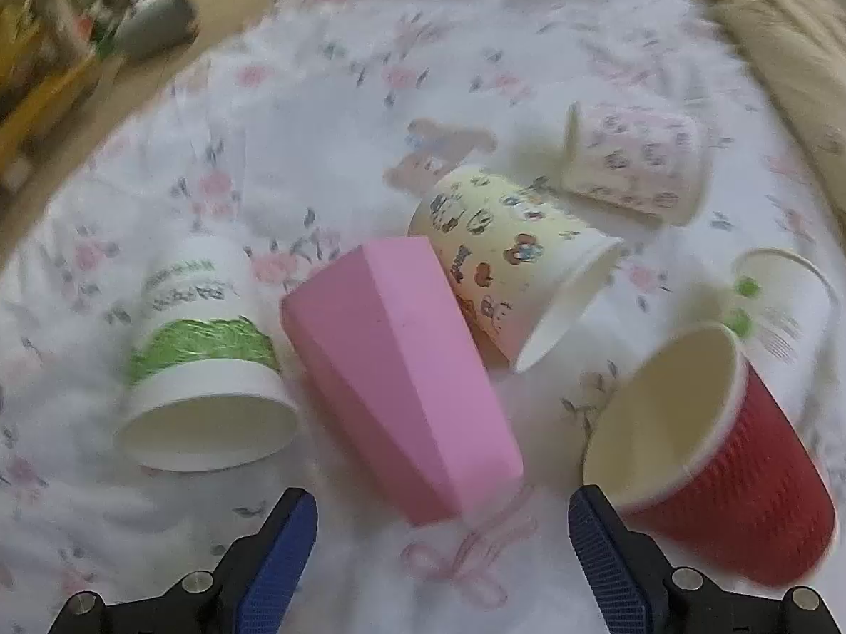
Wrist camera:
Locate a pale patterned cup and estimate the distance from the camera (inches). (637, 163), 7 inches
Point to a cartoon-print cup. (512, 263)
How far does the red ribbed cup lie from the point of view of this shot? A rough figure will do. Reply in plain English. Roughly 5 inches from the viewpoint.
